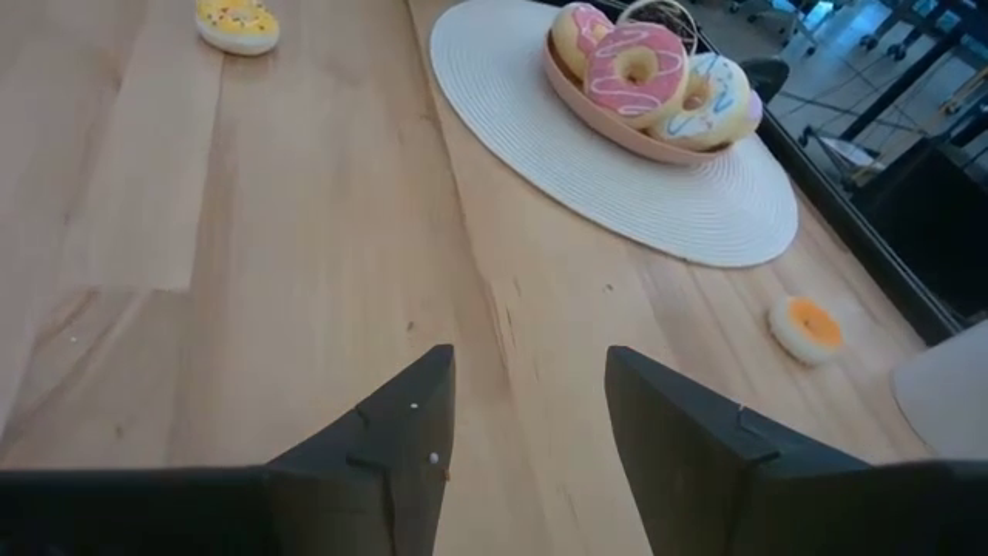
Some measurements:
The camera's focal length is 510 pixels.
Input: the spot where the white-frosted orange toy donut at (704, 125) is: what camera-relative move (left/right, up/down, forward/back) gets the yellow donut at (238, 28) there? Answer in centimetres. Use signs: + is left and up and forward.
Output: (-32.7, -3.4, 8.7)
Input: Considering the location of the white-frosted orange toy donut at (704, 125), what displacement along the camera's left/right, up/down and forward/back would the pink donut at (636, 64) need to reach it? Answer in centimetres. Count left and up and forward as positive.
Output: (-5.4, -4.9, 0.1)
